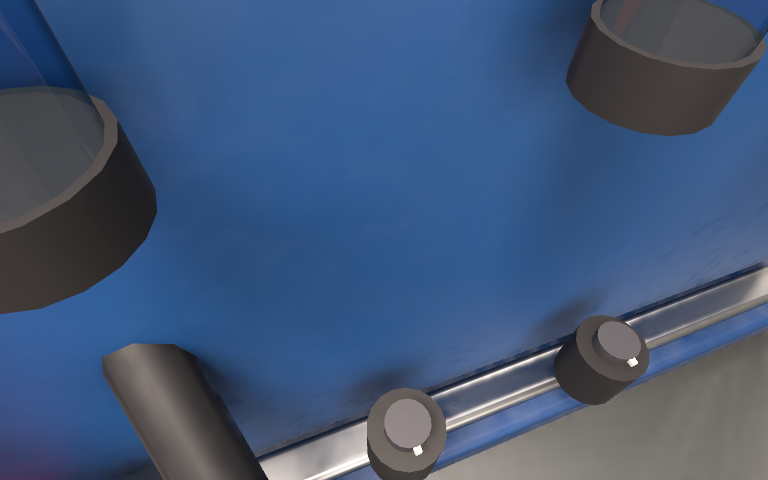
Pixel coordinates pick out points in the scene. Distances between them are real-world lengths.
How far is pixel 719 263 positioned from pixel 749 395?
0.19 meters

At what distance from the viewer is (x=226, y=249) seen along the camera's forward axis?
0.697 feet

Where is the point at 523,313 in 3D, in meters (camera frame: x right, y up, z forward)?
(0.138, -0.073, 0.433)

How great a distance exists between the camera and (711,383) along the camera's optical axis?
0.59 m

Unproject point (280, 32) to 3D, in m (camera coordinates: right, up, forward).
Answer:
(-0.034, 0.068, 0.144)

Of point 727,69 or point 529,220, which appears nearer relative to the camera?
point 727,69

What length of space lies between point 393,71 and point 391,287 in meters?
0.16

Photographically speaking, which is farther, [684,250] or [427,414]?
[684,250]

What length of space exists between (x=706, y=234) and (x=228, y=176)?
480 millimetres

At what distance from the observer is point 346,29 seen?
15.1cm

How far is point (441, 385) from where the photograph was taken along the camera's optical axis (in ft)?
1.73

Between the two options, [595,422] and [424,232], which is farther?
[595,422]

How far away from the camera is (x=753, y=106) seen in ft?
0.95

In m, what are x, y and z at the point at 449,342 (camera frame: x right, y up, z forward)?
(0.063, -0.098, 0.420)

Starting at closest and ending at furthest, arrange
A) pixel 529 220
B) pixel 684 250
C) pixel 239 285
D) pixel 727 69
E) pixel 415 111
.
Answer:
pixel 727 69 → pixel 415 111 → pixel 239 285 → pixel 529 220 → pixel 684 250

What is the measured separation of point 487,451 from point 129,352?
43.5cm

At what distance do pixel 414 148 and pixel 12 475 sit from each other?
0.36 meters

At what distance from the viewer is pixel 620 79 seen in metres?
0.15

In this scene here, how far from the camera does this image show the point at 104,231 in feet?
0.34

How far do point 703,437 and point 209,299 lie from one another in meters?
0.62

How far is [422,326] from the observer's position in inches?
14.48

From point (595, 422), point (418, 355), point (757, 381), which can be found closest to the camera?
point (418, 355)

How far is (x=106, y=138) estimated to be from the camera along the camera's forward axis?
0.11 m
